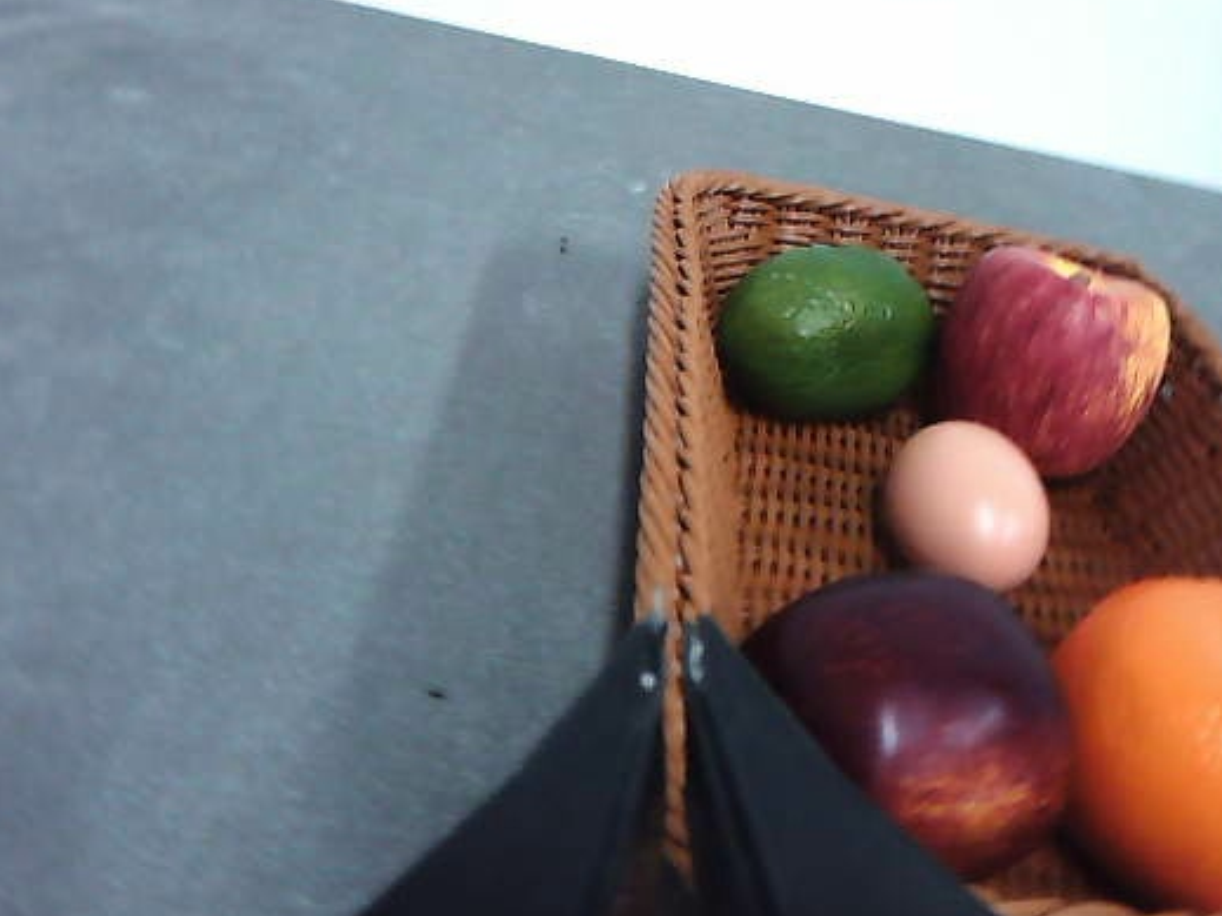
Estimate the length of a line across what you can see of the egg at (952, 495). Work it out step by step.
True span ≈ 4.6 cm
Opposite edges: (888, 476), (1050, 526)
Span in pixels = √((1050 − 888)² + (526 − 476)²) = 170 px
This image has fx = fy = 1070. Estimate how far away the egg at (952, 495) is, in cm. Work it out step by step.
Distance = focal length × true span ÷ span in pixels = 1070 × 4.6 ÷ 170 = 29.0 cm
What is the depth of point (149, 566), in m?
0.267
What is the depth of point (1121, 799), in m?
0.212
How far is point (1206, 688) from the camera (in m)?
0.212
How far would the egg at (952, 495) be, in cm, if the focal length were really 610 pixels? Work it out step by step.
Distance = focal length × true span ÷ span in pixels = 610 × 4.6 ÷ 170 = 16.5 cm
